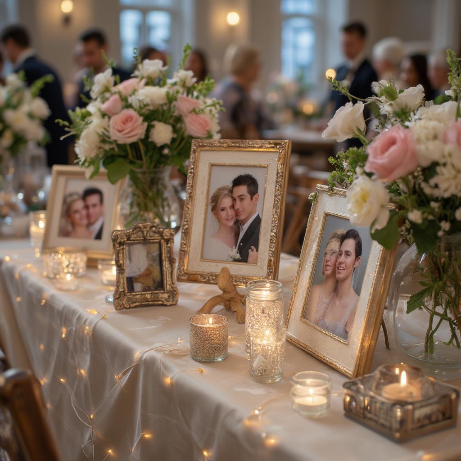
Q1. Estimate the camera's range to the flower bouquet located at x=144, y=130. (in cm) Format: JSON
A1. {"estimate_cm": 178}

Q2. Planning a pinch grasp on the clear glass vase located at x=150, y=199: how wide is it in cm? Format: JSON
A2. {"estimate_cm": 12}

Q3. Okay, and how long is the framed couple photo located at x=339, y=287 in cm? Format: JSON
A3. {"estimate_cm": 28}

